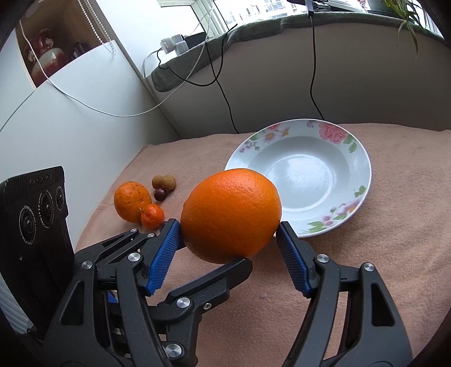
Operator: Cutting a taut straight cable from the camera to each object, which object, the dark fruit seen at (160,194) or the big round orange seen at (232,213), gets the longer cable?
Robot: the dark fruit
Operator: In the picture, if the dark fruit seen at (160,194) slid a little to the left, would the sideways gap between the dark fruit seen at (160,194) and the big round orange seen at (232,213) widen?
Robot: yes
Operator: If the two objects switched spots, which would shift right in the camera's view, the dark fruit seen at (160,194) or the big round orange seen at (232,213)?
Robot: the dark fruit
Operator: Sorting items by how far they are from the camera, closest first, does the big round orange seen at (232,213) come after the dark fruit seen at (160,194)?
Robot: no
